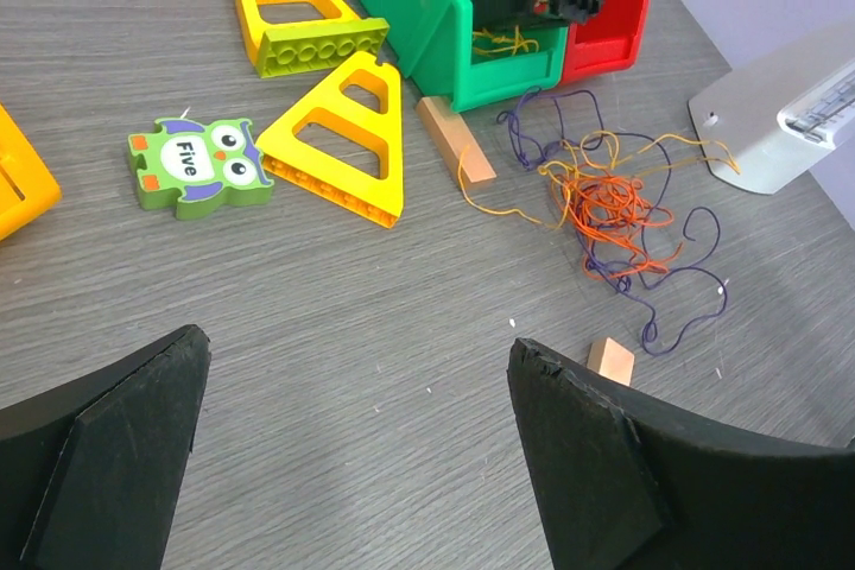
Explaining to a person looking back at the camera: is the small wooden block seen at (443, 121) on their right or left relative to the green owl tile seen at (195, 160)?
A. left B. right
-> A
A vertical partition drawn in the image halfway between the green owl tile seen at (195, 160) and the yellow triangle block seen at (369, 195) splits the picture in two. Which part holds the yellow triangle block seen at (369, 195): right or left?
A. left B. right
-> B
